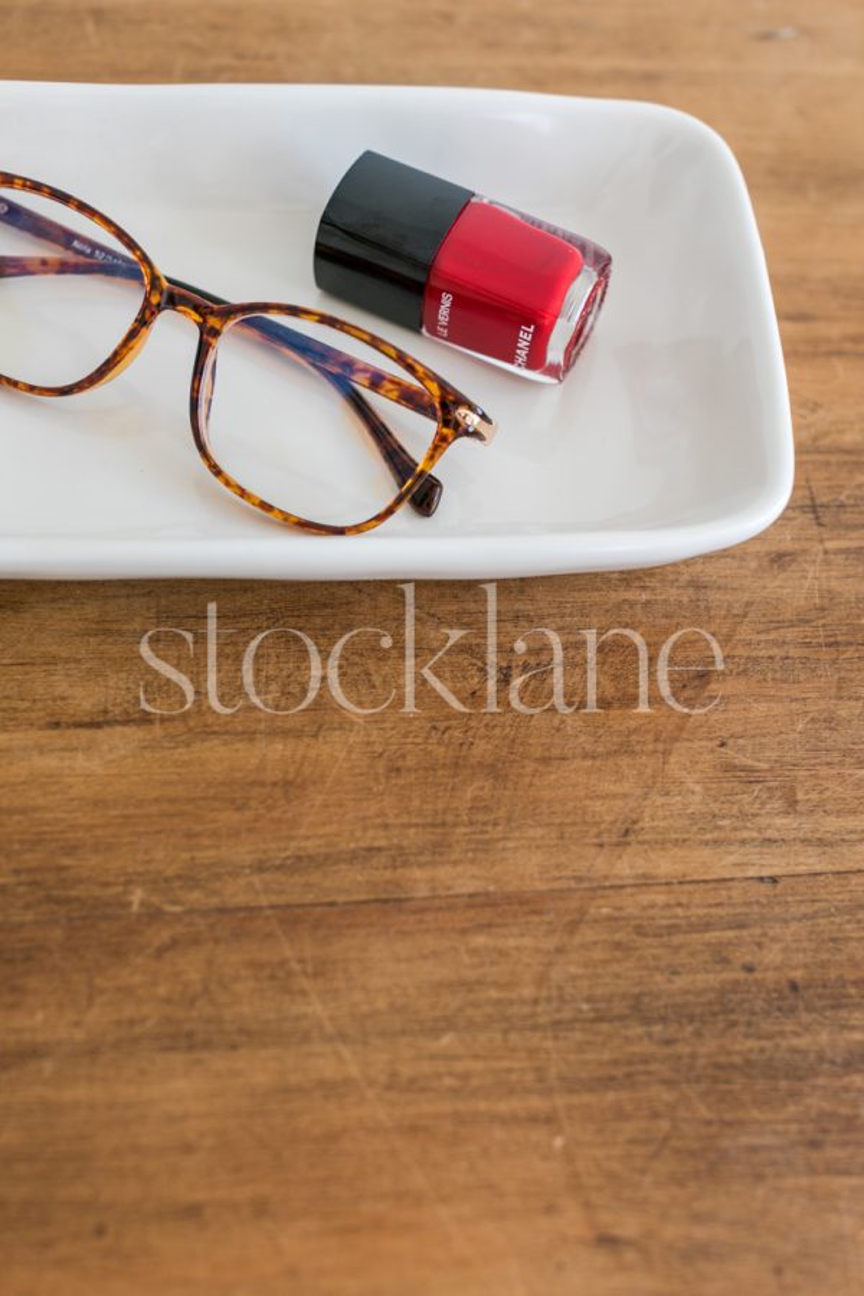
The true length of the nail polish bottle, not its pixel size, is 65 mm.
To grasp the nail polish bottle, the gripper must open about 33 mm.
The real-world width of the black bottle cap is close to 33 mm.
